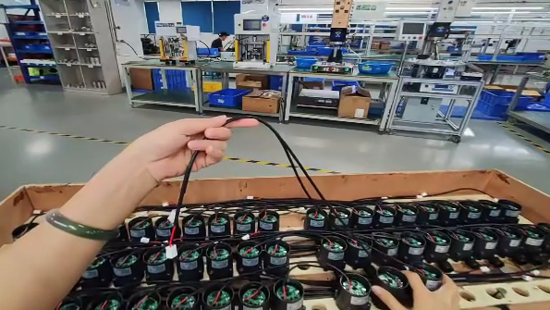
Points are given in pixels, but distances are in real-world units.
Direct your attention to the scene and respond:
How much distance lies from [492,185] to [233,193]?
30.69 inches

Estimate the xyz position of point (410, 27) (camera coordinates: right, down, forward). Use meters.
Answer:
(1.467, -1.820, 2.963)

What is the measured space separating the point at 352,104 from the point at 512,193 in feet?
8.151

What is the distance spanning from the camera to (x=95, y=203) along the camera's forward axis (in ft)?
0.884

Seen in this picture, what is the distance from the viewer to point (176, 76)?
488.8cm

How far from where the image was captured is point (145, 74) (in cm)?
515.5

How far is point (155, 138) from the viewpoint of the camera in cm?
28.5

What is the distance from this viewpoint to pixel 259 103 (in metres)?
3.270

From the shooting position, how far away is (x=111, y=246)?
599mm

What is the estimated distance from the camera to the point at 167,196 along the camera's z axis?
0.766m

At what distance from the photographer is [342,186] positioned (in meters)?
0.839

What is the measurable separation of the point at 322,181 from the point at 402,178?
0.235 m

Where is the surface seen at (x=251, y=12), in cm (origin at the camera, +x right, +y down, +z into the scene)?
(-26.6, -213.1, 296.4)

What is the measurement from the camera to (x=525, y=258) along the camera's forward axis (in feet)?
2.359

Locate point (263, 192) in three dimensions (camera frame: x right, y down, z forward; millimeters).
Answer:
(-34, 128, 798)
